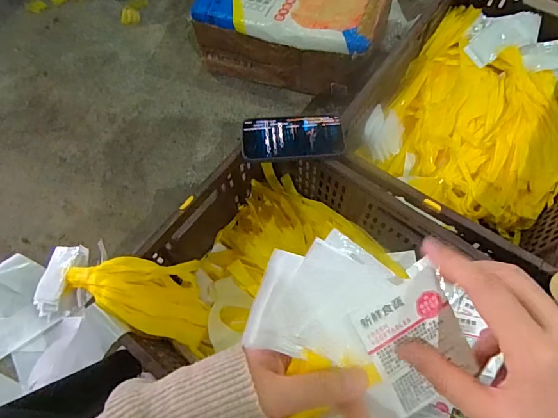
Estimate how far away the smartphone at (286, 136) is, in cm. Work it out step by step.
Opposite edges: (242, 142), (343, 135)
True size across the line of sight: about 16.5 cm
Apparent size = sqrt((343 - 242)^2 + (142 - 135)^2) = 101 px
Focal length: about 390 px
Depth = focal length * true size / apparent size = 390 * 16.5 / 101 = 63.7 cm
